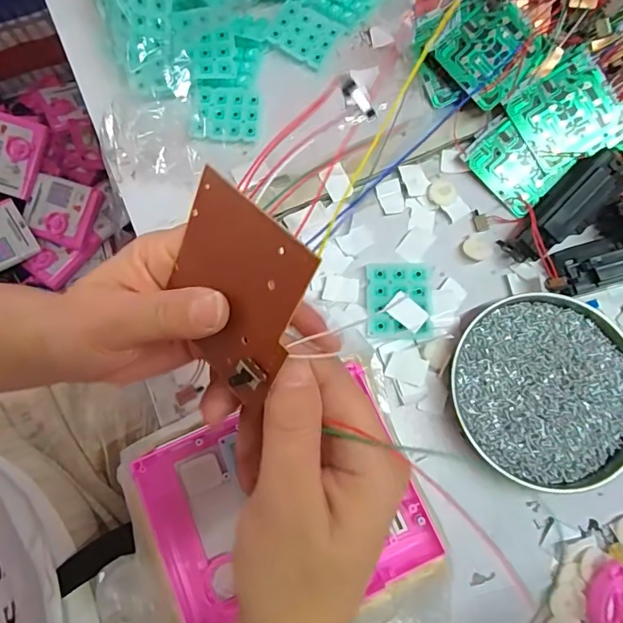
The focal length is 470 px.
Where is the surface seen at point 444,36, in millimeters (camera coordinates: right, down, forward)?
(106, -221, 371)

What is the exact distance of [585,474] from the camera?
0.34 m

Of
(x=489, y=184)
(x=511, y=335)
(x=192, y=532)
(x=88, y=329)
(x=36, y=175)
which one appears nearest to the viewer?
(x=88, y=329)

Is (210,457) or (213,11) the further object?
(213,11)

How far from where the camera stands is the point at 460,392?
0.35 metres

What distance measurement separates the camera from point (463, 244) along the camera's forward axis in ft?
1.25

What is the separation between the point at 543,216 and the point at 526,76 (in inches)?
4.63

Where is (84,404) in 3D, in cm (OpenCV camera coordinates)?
(-20.4, 8.2, 41.5)

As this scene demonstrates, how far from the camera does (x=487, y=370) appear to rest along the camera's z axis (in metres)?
0.35

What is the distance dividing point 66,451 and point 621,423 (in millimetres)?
437

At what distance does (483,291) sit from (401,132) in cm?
15.2

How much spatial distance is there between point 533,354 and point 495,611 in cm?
17.9

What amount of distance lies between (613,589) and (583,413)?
112 millimetres

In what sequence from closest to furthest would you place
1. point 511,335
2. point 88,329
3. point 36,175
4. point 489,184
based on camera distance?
point 88,329 < point 511,335 < point 489,184 < point 36,175

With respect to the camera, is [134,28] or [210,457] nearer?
[210,457]

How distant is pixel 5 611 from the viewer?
0.23m

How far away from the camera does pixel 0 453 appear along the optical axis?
37.6cm

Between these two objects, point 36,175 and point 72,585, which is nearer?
point 72,585

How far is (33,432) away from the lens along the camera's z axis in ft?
1.34

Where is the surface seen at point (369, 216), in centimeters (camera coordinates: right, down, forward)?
(4.7, -8.0, 38.7)

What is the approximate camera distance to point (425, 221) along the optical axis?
38.7 cm

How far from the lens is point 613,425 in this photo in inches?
13.23

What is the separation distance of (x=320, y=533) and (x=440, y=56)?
366mm
